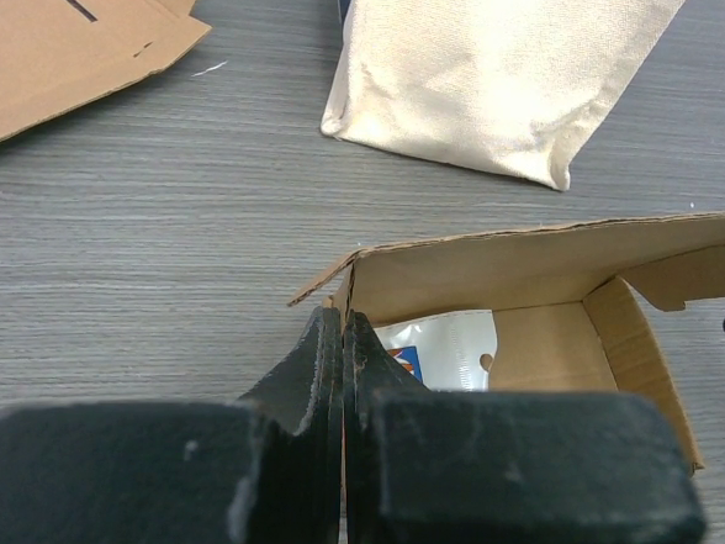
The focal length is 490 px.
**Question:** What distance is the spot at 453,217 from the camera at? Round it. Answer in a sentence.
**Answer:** Seen from the camera, the spot at 453,217 lies at a depth of 10 in.

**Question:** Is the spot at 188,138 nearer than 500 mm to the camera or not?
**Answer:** yes

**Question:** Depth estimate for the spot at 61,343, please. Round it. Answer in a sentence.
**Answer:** The camera sees the spot at 61,343 at a depth of 8 in.

